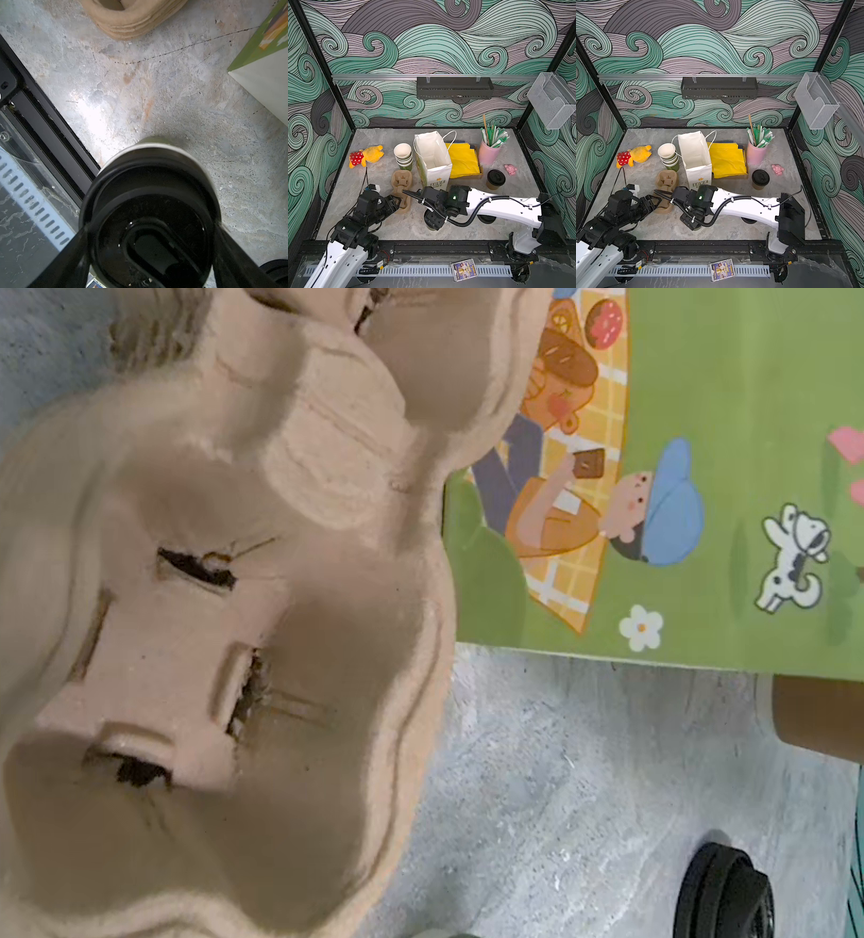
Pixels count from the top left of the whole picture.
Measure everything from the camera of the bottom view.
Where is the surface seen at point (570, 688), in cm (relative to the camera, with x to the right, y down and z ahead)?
(6.5, 3.3, 35.9)

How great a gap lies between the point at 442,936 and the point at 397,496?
18.1 centimetres

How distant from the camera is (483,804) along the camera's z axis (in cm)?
31.2

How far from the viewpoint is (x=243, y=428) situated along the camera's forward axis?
136mm

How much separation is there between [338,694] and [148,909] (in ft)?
0.204

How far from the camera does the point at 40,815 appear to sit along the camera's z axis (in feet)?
0.432

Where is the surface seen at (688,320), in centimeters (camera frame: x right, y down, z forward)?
(7.7, -8.4, 22.4)

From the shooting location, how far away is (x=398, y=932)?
277 millimetres

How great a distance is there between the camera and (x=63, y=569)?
0.358 feet

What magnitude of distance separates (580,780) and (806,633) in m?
0.181

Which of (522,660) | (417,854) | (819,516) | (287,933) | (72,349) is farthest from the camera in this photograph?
(522,660)

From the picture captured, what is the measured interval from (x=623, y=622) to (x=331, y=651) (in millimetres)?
104

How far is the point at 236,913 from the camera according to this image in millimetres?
142

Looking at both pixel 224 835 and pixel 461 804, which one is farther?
pixel 461 804

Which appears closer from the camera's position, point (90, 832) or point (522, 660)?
point (90, 832)

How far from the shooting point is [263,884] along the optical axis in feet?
0.519

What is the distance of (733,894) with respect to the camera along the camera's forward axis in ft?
1.496
